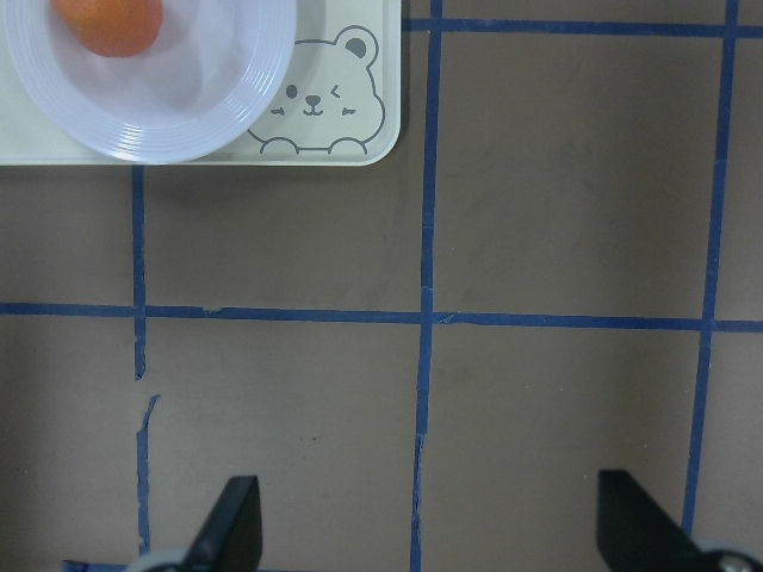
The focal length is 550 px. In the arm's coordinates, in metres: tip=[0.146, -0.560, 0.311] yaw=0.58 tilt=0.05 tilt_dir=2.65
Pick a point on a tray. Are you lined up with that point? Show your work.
Tray: at (332, 113)
Spot straight below the gripper: (408, 336)
Offset right in the picture ~ -0.061 m
Offset up in the picture ~ 0.187 m
Picture right, in the arm's axes = (cos(yaw), sin(yaw)) = (cos(0.58), sin(0.58)) = (0.836, 0.548)
Picture up, in the arm's axes = (-sin(yaw), cos(yaw)) = (-0.548, 0.836)
Move = offset right * picture right + offset up * picture up = -0.061 * (0.836, 0.548) + 0.187 * (-0.548, 0.836) = (-0.153, 0.123) m
Target = tip + move = (0.146, -0.560) + (-0.153, 0.123) = (-0.007, -0.437) m
Length of the move = sqrt((-0.153)**2 + 0.123**2) = 0.196 m
Lined up (within 0.02 m)? 0.196 >= 0.02, so no
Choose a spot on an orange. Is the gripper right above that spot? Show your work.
Orange: at (115, 29)
Spot straight below the gripper: (408, 336)
Offset right in the picture ~ -0.208 m
Offset up in the picture ~ 0.234 m
Picture right, in the arm's axes = (cos(yaw), sin(yaw)) = (cos(0.58), sin(0.58)) = (0.836, 0.548)
Picture up, in the arm's axes = (-sin(yaw), cos(yaw)) = (-0.548, 0.836)
Move = offset right * picture right + offset up * picture up = -0.208 * (0.836, 0.548) + 0.234 * (-0.548, 0.836) = (-0.302, 0.082) m
Target = tip + move = (0.146, -0.560) + (-0.302, 0.082) = (-0.156, -0.478) m
Length of the move = sqrt((-0.302)**2 + 0.082**2) = 0.313 m
Lined up (within 0.02 m)? 0.313 >= 0.02, so no
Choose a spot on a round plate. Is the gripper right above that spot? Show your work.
Round plate: at (171, 104)
Spot straight below the gripper: (408, 336)
Offset right in the picture ~ -0.192 m
Offset up in the picture ~ 0.196 m
Picture right, in the arm's axes = (cos(yaw), sin(yaw)) = (cos(0.58), sin(0.58)) = (0.836, 0.548)
Picture up, in the arm's axes = (-sin(yaw), cos(yaw)) = (-0.548, 0.836)
Move = offset right * picture right + offset up * picture up = -0.192 * (0.836, 0.548) + 0.196 * (-0.548, 0.836) = (-0.268, 0.059) m
Target = tip + move = (0.146, -0.560) + (-0.268, 0.059) = (-0.122, -0.501) m
Length of the move = sqrt((-0.268)**2 + 0.059**2) = 0.274 m
Lined up (within 0.02 m)? 0.274 >= 0.02, so no
